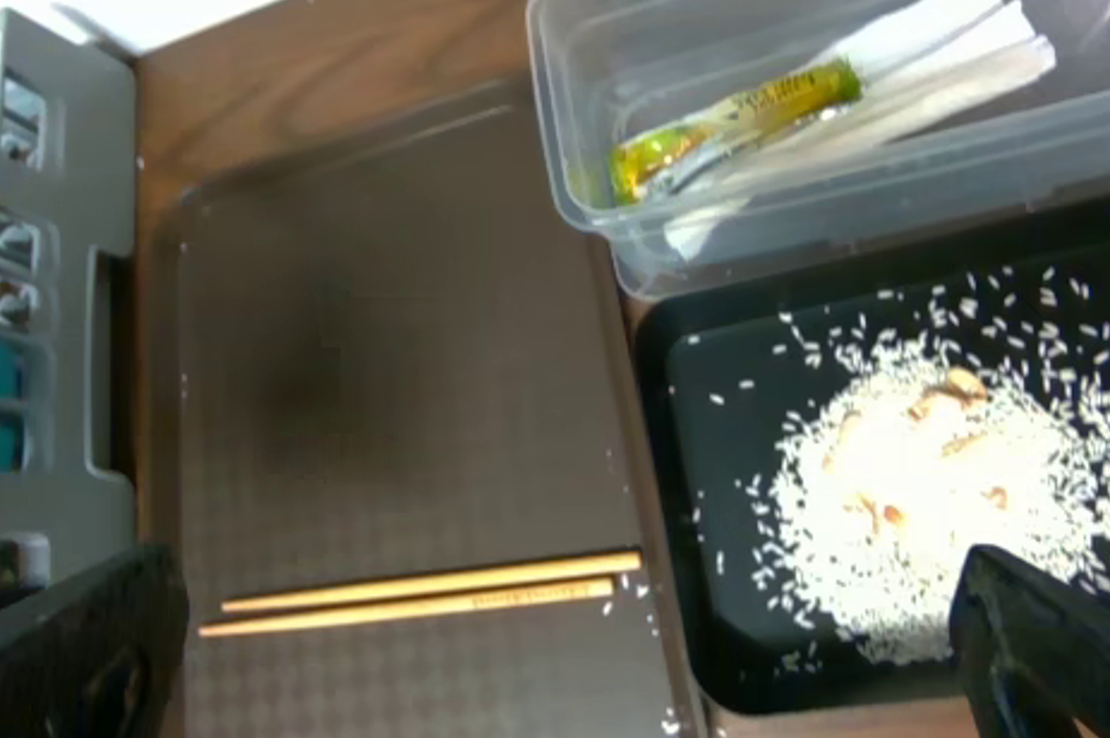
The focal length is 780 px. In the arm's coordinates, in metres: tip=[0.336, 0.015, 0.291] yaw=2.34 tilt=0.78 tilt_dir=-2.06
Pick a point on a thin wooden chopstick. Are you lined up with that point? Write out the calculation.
Thin wooden chopstick: at (617, 561)
Where the gripper would land if lowered vertically: (744, 580)
Error right in the picture ≈ -0.060 m
Error up in the picture ≈ 0.008 m
Picture right, in the arm's axes = (cos(yaw), sin(yaw)) = (cos(2.34), sin(2.34)) = (-0.696, 0.718)
Picture up, in the arm's axes = (-sin(yaw), cos(yaw)) = (-0.718, -0.696)
Move = error right · picture right + error up · picture up = -0.060 · (-0.696, 0.718) + 0.008 · (-0.718, -0.696) = (0.036, -0.049) m
New position = tip + move = (0.336, 0.015) + (0.036, -0.049) = (0.372, -0.034) m
Distance to move = √(0.036² + (-0.049)²) = 0.061 m
Lined up (within 0.02 m)? 0.061 ≥ 0.02, so no
